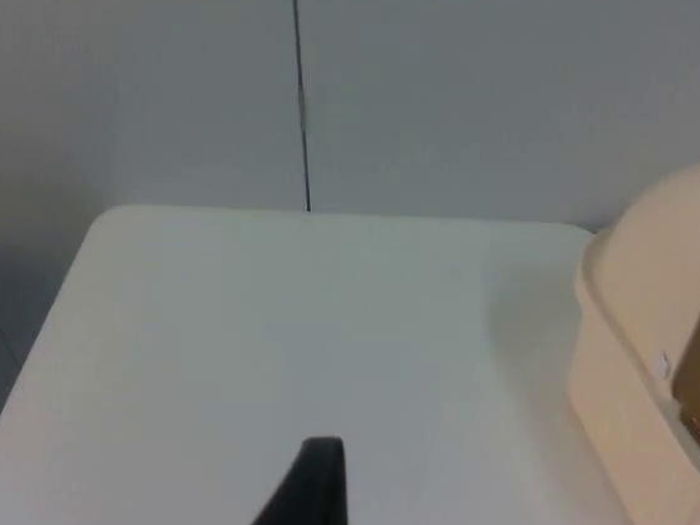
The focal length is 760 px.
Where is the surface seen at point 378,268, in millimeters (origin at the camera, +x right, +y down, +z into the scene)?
(28, 5, 734)

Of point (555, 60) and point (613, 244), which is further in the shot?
point (555, 60)

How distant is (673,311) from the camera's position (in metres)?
0.45

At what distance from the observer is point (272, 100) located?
27.51 inches

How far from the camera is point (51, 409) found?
610mm

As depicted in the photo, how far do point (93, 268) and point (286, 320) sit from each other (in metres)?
0.20

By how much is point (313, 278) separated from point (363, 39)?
0.725ft

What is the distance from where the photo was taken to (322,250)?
0.75 m

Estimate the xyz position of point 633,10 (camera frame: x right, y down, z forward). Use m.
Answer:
(0.228, -0.202, 0.618)

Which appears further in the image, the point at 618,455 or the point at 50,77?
the point at 50,77

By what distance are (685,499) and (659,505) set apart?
42mm

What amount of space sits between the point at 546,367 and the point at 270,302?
0.25 m

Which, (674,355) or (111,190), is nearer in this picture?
(674,355)

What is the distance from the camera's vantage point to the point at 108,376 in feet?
2.08

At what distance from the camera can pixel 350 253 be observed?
751 millimetres

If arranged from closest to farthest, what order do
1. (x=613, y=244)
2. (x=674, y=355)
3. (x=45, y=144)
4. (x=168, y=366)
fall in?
(x=674, y=355) → (x=613, y=244) → (x=168, y=366) → (x=45, y=144)

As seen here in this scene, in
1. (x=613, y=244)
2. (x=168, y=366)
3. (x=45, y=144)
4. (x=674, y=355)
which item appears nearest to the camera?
(x=674, y=355)

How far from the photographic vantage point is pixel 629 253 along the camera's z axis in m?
0.51

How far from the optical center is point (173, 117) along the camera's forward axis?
0.72m

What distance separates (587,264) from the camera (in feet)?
1.78

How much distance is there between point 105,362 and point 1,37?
0.29 metres

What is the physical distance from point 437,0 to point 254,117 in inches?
7.84

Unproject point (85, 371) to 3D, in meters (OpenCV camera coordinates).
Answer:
(-0.219, 0.090, 0.639)
